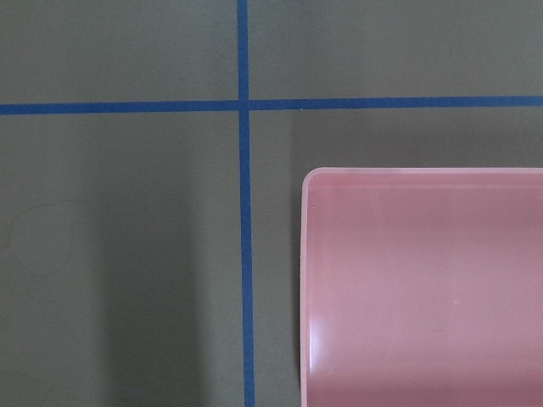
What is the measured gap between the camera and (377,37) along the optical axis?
387 mm

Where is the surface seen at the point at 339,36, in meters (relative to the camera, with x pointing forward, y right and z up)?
(0.387, 0.066, 0.163)

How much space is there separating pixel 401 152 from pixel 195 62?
0.221 m

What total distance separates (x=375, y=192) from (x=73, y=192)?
295 mm

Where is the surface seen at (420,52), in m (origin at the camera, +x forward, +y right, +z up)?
(0.389, 0.147, 0.148)

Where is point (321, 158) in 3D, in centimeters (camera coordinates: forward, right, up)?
(38.8, 4.8, 4.3)

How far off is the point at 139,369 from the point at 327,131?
29.8 centimetres

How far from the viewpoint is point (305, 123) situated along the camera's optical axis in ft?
1.270

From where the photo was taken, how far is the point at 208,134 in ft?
1.263

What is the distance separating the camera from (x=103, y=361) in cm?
38.5

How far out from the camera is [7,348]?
0.383 metres

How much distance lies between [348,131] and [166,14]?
211 millimetres

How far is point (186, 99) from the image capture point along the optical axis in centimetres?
38.4

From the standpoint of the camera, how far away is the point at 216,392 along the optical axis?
38.7 centimetres

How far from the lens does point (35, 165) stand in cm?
38.1

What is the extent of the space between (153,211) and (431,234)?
0.275 meters

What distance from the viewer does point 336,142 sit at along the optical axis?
388 mm

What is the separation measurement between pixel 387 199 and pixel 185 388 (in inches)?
10.74
